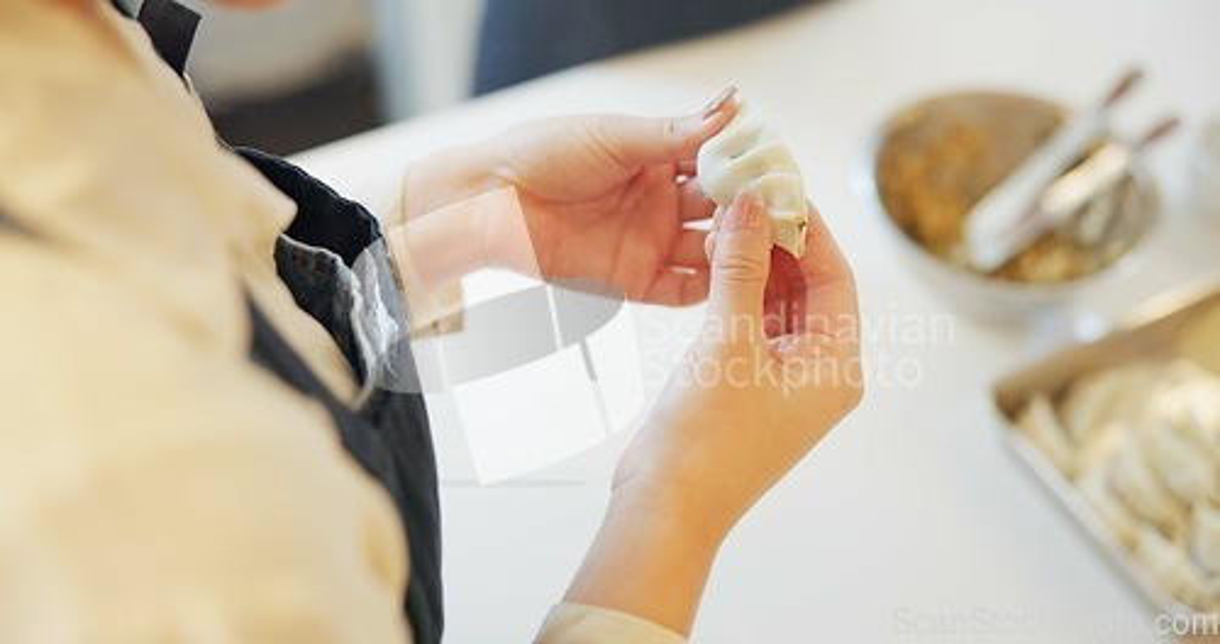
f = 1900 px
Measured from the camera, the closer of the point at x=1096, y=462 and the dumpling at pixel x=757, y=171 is the dumpling at pixel x=757, y=171.
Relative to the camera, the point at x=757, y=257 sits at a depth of 31.2 inches.
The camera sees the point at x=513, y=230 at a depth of 33.0 inches.
